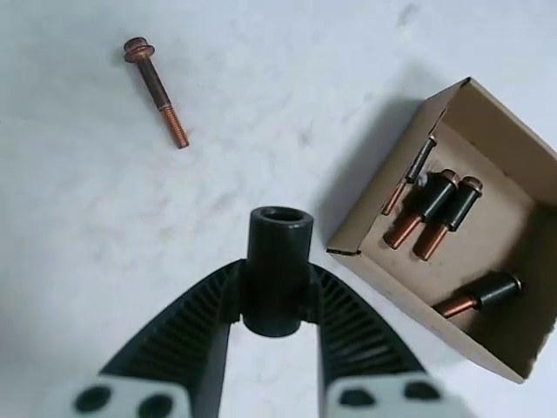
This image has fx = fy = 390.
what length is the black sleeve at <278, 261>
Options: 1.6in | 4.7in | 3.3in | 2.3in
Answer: 1.6in
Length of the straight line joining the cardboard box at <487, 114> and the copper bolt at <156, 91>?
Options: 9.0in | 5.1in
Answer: 9.0in
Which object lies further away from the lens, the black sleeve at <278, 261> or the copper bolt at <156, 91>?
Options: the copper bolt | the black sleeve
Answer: the copper bolt
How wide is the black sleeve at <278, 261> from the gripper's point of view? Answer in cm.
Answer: 2.3cm.
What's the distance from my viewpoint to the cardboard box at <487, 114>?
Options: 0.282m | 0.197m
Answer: 0.282m
